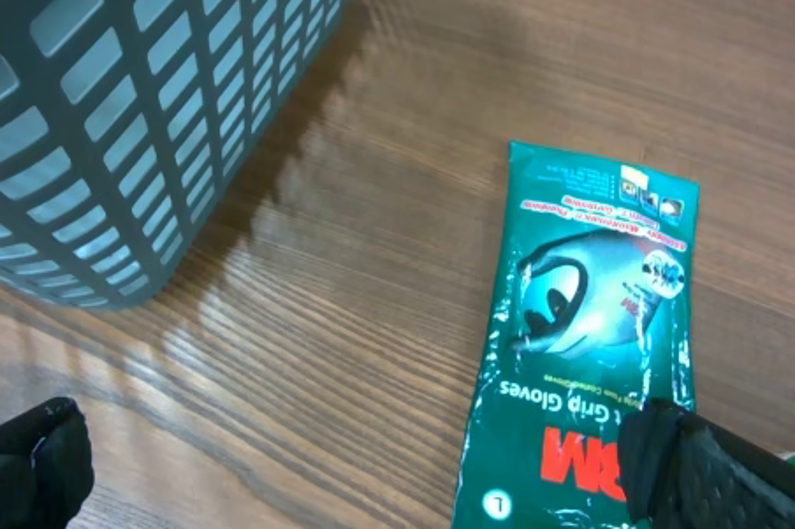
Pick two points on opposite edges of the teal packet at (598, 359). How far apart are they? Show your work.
True span ~ 13.0 cm
Edges: (485, 341), (692, 374)
Apparent span = sqrt((692 - 485)**2 + (374 - 341)**2) = 210 px
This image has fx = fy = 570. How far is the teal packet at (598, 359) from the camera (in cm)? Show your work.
Depth = focal length * true span / apparent span = 570 * 13.0 / 210 = 35.3 cm
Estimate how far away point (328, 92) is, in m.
0.453
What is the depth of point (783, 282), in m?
0.402
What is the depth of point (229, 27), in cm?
25.8
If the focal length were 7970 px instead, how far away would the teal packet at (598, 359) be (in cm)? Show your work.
Depth = focal length * true span / apparent span = 7970 * 13.0 / 210 = 493.4 cm
